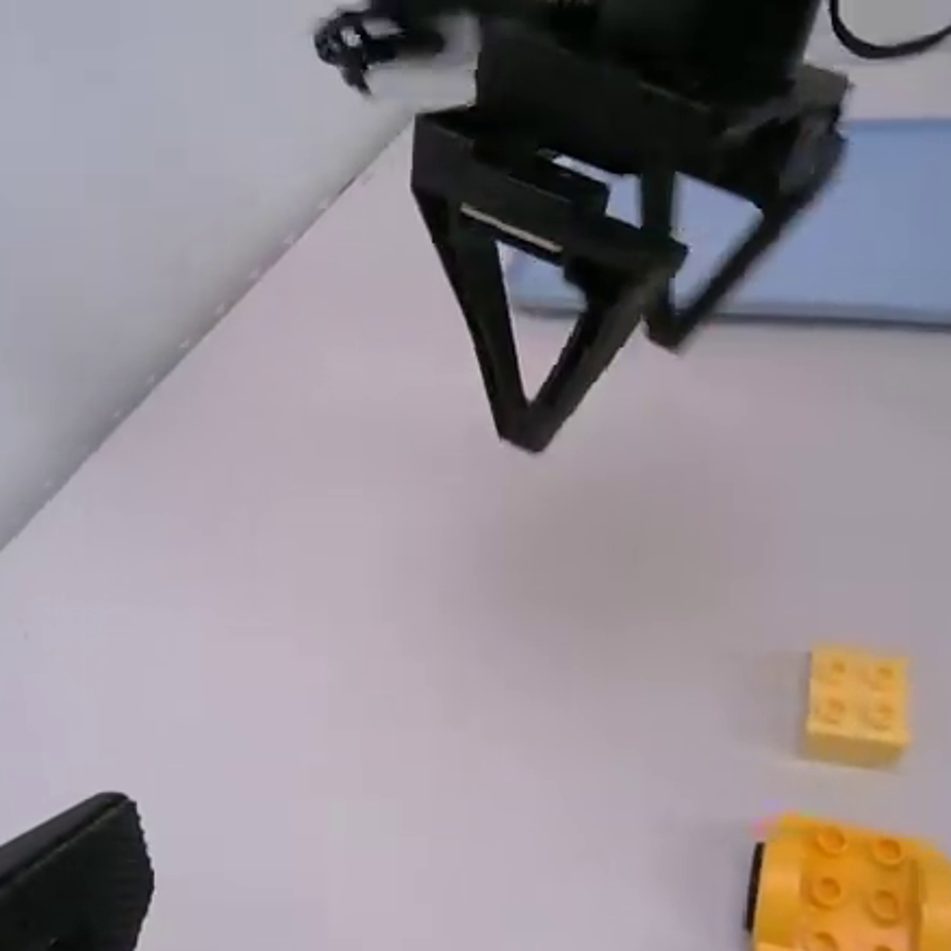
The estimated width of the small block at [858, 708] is 0.034 meters.
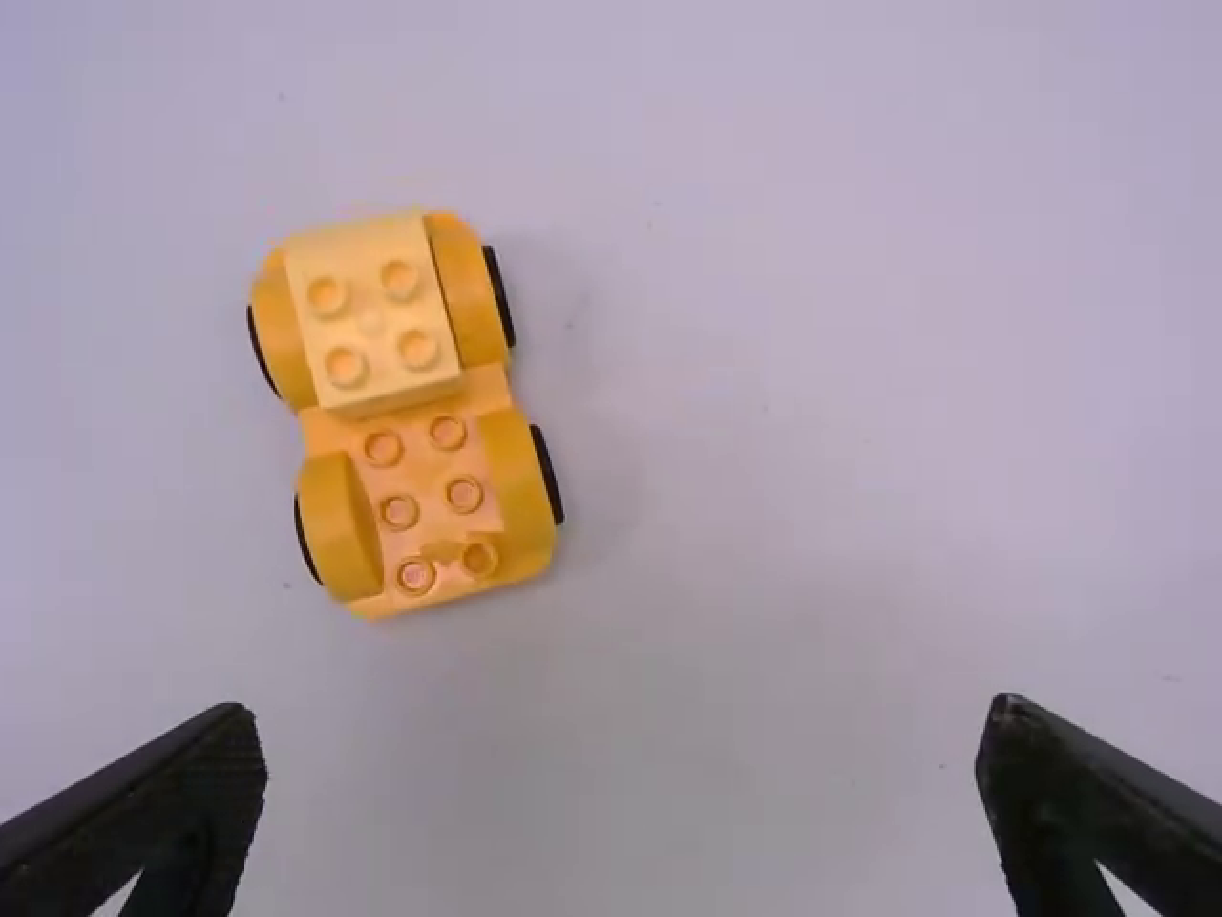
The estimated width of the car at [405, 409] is 0.051 meters.
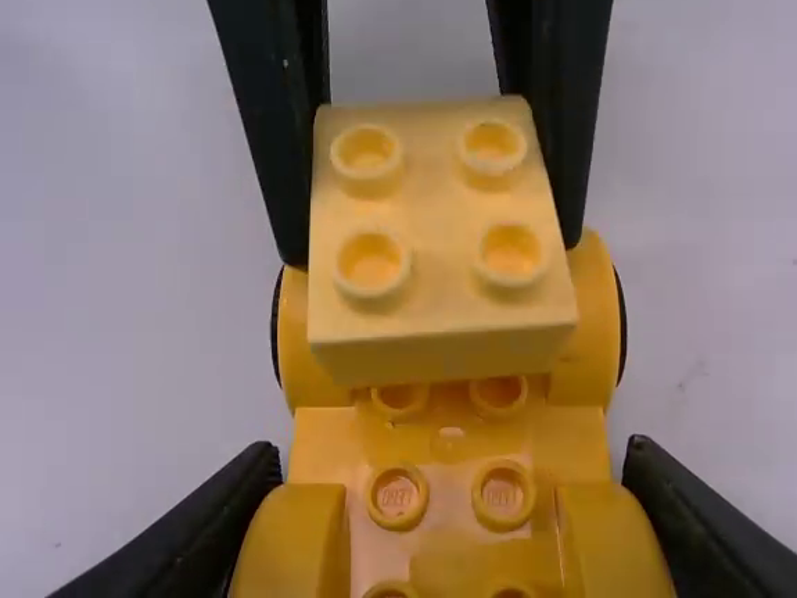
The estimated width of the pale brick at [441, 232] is 0.033 meters.
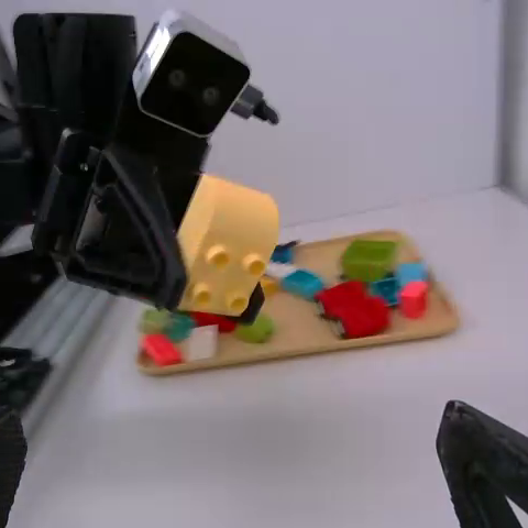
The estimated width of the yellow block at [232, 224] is 0.035 meters.
